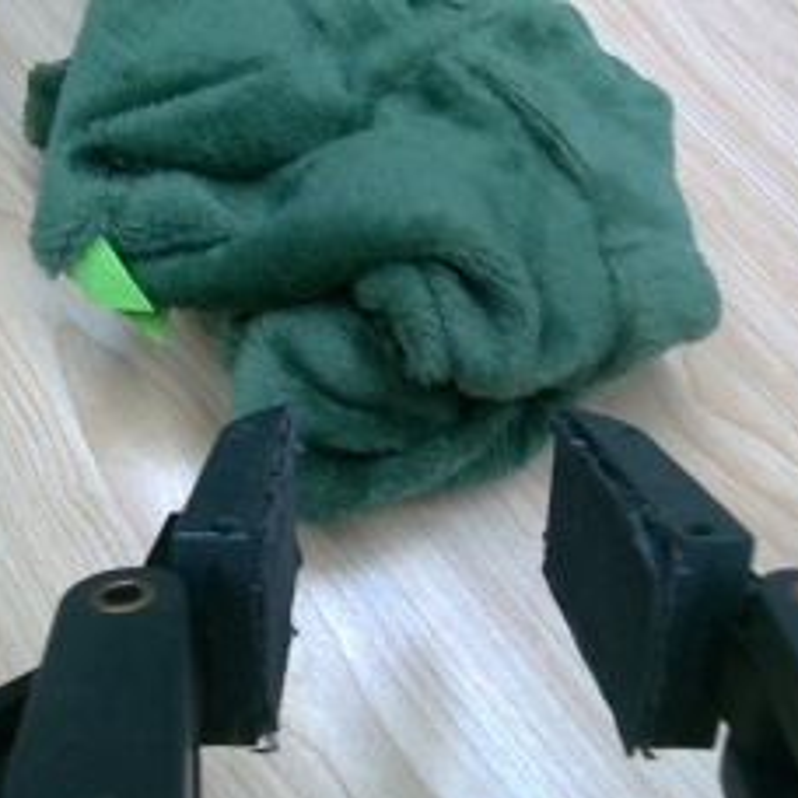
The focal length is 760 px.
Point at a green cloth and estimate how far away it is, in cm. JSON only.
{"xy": [369, 173], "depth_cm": 13.5}
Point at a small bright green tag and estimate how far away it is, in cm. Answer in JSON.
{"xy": [99, 271], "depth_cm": 14.5}
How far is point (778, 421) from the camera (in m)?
0.188
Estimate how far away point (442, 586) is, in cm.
16.2
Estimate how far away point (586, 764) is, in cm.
14.8
